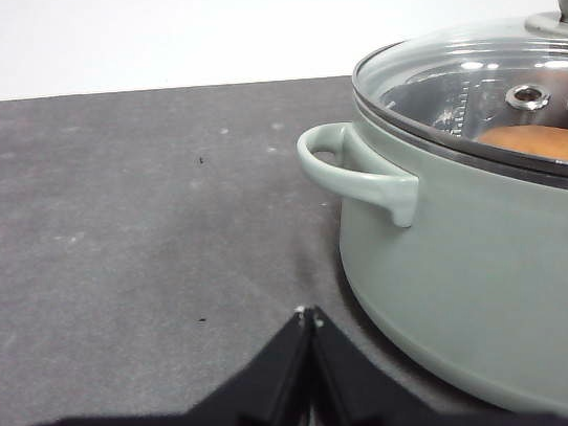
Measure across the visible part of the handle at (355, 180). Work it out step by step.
Physical size ≈ 2.6 cm
Edge pixels: (342, 196), (377, 154)
Size in the image = √((377 - 342)² + (196 - 154)²) = 55 px
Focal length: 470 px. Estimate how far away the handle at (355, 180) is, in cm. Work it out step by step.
Depth = focal length × physical size / size in the image = 470 × 2.6 / 55 = 22.2 cm
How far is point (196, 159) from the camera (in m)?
0.51
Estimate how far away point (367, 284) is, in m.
0.27
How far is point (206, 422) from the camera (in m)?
0.06
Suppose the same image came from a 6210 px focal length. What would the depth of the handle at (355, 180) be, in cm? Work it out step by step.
Depth = focal length × physical size / size in the image = 6210 × 2.6 / 55 = 293.6 cm
